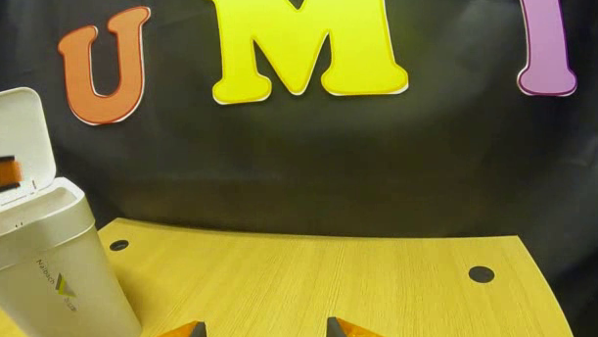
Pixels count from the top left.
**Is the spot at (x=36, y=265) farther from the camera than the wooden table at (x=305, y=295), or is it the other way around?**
the wooden table at (x=305, y=295)

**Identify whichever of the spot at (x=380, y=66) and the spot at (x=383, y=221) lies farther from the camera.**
the spot at (x=383, y=221)

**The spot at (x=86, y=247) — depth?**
roughly 30.4 centimetres

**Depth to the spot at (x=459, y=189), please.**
roughly 55.4 centimetres

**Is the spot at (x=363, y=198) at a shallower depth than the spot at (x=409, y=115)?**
nope

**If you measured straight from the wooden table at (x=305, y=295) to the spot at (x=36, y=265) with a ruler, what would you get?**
roughly 42.0 centimetres

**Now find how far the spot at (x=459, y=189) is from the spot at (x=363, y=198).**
roughly 19.5 centimetres

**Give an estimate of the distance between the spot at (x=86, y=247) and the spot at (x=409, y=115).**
roughly 52.9 centimetres

